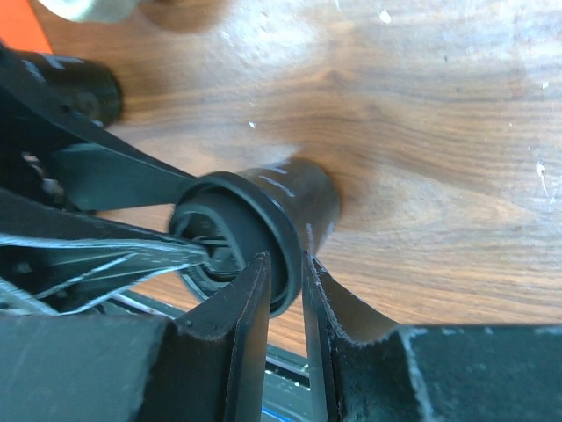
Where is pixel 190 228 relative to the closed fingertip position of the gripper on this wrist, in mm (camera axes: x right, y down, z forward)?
(-50, -12, 32)

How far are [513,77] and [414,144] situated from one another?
0.195 ft

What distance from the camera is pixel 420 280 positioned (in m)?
0.24

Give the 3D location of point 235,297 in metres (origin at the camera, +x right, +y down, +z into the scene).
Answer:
(-0.014, 0.022, 0.093)

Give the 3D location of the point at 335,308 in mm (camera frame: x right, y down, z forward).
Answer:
(12, 23, 85)

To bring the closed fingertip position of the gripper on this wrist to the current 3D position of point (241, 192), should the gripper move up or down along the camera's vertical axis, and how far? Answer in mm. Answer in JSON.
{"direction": "up", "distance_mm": 29}

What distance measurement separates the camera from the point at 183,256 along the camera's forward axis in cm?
17.8

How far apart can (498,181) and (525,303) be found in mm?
82

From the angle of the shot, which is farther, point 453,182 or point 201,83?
point 201,83

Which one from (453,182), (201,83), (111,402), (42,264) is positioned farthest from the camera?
(201,83)

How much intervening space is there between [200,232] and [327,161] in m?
0.11

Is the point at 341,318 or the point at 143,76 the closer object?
the point at 341,318

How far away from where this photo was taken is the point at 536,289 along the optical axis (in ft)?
0.69

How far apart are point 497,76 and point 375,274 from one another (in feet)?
0.49

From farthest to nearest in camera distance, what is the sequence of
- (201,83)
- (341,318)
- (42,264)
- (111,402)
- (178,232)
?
1. (201,83)
2. (178,232)
3. (42,264)
4. (341,318)
5. (111,402)

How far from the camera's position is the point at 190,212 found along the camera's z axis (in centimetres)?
17.3

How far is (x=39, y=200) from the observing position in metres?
0.17

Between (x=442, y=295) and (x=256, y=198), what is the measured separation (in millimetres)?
158

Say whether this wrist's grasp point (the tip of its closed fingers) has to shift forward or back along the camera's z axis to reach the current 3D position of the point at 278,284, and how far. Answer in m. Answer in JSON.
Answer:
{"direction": "forward", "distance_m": 0.019}

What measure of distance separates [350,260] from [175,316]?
0.838ft

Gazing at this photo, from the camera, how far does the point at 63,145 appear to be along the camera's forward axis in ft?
0.53

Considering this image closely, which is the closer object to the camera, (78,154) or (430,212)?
(78,154)

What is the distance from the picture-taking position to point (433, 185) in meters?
0.22

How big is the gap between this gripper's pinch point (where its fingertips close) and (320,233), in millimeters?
61

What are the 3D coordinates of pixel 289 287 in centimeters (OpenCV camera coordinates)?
(0.1, 3.5, 17.0)

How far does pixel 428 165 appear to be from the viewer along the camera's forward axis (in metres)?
0.21

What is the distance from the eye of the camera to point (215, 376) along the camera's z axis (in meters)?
0.05
